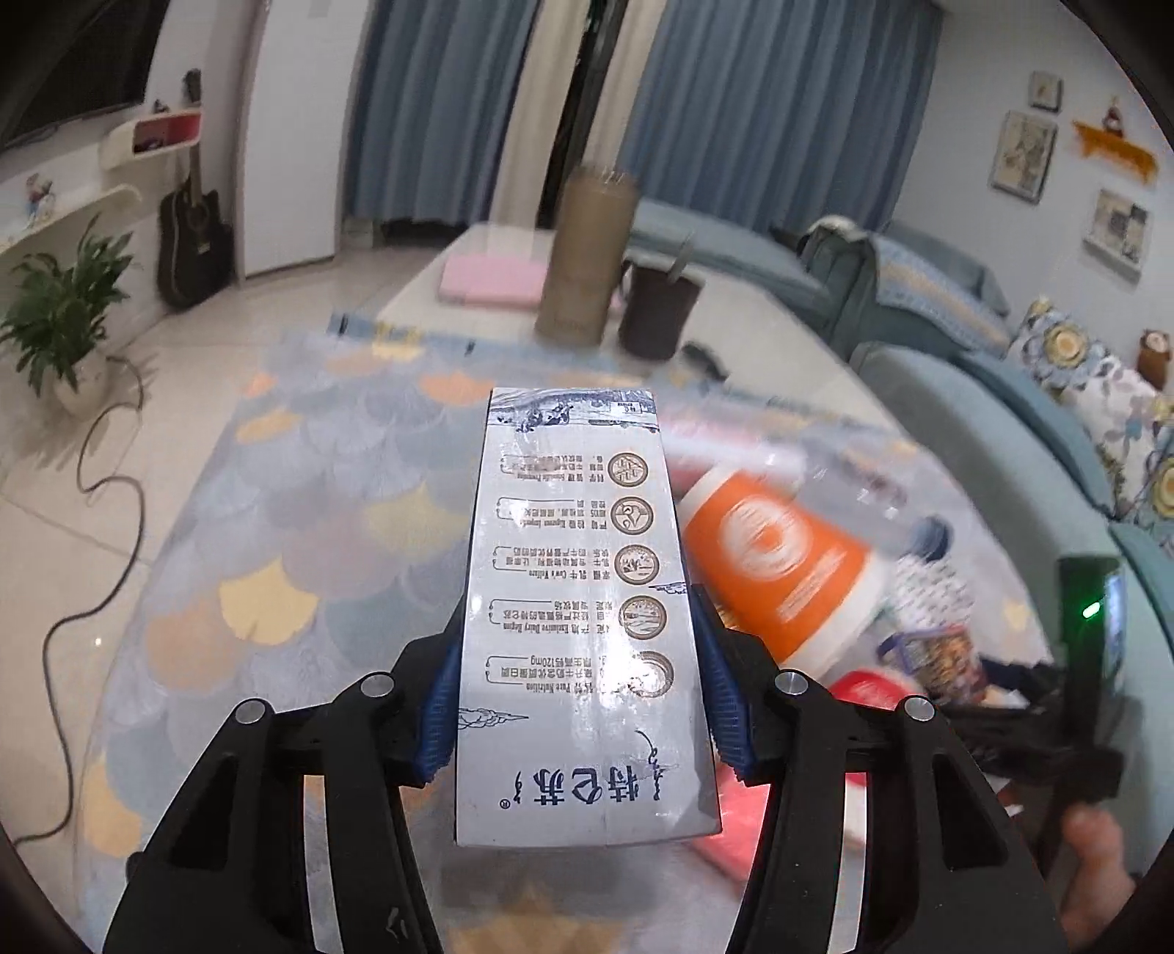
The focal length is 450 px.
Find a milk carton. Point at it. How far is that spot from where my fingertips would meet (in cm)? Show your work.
Where the fingertips would meet: pixel (586, 603), depth ≈ 13.1 cm
Milk carton: pixel (577, 609), depth ≈ 10.1 cm
Ahead = object depth − fingertip depth = 10.1 − 13.1 = -3.0 cm
Right of the fingertips ≈ -0.2 cm
Down from the fingertips ≈ -0.7 cm
Distance = √(ahead² + right² + down²) = √((-3.0)² + (-0.2)² + (-0.7)²) = 3.1 cm
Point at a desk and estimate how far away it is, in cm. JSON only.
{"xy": [293, 557], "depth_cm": 19.5}
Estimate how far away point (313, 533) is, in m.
0.209
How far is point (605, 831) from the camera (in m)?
0.070
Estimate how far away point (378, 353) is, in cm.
35.5
